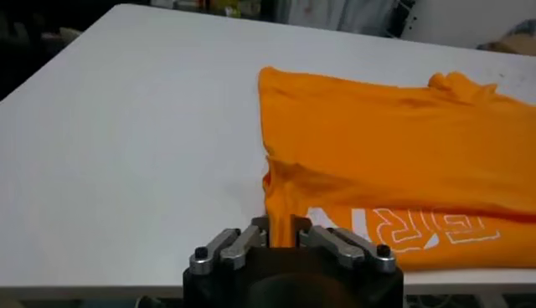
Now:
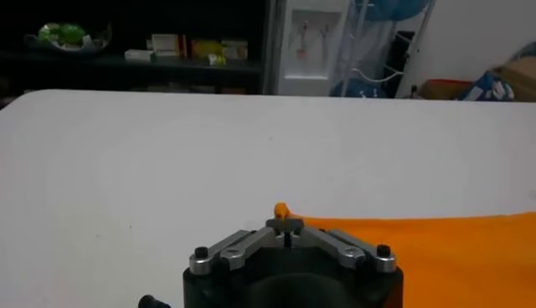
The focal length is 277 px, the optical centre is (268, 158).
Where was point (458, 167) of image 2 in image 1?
[382, 69]
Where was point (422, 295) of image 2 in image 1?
[333, 101]
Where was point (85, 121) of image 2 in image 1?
[157, 23]
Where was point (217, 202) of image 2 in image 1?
[238, 63]
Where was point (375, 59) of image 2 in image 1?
[378, 25]
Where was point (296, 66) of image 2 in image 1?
[303, 22]
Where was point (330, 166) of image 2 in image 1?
[303, 59]
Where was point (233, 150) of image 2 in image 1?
[247, 45]
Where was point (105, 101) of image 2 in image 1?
[166, 15]
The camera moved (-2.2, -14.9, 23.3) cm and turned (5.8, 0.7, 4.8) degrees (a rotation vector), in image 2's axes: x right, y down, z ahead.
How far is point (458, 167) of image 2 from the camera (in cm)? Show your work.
In image 1: (382, 69)
Lens distortion: small
Corrected for the turn = (382, 69) rotated by (-5.8, -0.7, -4.8) degrees = (369, 91)
Shift in x = 369 - 458 = -89 px
Pixels from centre = 369 - 268 = 101 px
Depth = (focal length * move right - pixels from centre * move ahead) / shift = (277 * (-2.2) - 101 * 23.3) / (-89) = (-609.4 - 2353.3) / (-89) = -2962.7 / (-89) = 33.3 cm
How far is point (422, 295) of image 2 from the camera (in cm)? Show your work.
In image 1: (333, 101)
Lens distortion: small
Corrected for the turn = (333, 101) rotated by (-5.8, -0.7, -4.8) degrees = (325, 125)
Shift in y = 125 - 295 = -170 px
Pixels from centre = 125 - 158 = -33 px
Depth = (focal length * move down - pixels from centre * move ahead) / shift = (277 * (-14.9) - (-33) * 23.3) / (-170) = (-4127.3 - (-768.9)) / (-170) = -3358.4 / (-170) = 19.8 cm
